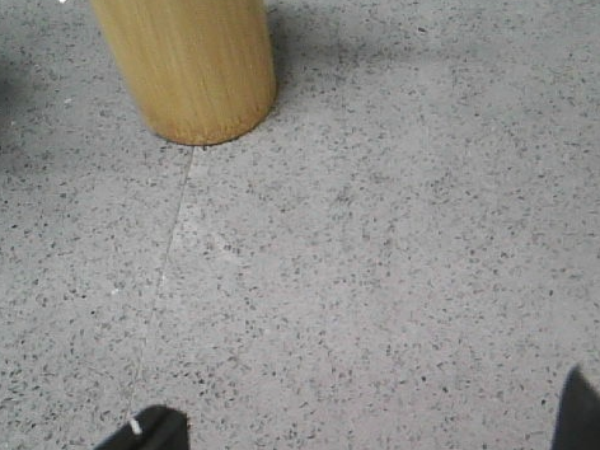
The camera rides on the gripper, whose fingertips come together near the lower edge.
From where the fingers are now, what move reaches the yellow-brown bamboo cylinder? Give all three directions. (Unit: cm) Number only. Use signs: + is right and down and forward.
(-8.0, -6.8, 20.4)

